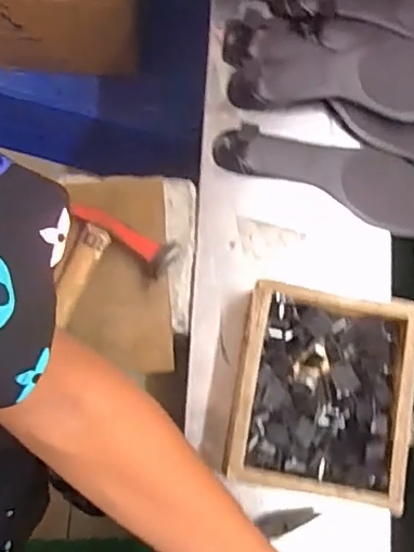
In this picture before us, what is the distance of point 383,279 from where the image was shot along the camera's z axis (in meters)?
0.61

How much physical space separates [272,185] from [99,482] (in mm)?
367

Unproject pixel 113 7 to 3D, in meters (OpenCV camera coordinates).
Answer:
(-0.157, -0.448, 1.017)

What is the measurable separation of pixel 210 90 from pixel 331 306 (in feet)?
0.90

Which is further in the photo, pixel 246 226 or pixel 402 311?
pixel 246 226

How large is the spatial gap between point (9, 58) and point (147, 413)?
99.2 centimetres

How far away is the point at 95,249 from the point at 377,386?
286mm

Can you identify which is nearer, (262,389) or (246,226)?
(262,389)

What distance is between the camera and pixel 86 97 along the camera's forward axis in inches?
47.40

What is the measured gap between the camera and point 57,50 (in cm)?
114.1

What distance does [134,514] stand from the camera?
0.39 metres

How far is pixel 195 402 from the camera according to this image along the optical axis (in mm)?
582

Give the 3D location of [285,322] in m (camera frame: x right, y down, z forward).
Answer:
(0.072, 0.043, 0.568)

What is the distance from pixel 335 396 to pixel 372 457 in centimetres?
6.5

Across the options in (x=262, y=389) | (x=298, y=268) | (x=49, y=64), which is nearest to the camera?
(x=262, y=389)

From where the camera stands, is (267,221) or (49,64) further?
(49,64)

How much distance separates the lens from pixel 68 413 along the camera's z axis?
1.160ft

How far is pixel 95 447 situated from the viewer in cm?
36.6

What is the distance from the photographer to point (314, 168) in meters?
0.64

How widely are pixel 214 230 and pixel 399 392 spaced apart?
0.766ft

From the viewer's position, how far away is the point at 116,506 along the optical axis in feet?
1.28

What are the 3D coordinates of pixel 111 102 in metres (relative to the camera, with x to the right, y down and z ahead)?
(-0.190, -0.343, 1.205)

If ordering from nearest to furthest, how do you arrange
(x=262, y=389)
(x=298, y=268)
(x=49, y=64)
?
(x=262, y=389), (x=298, y=268), (x=49, y=64)
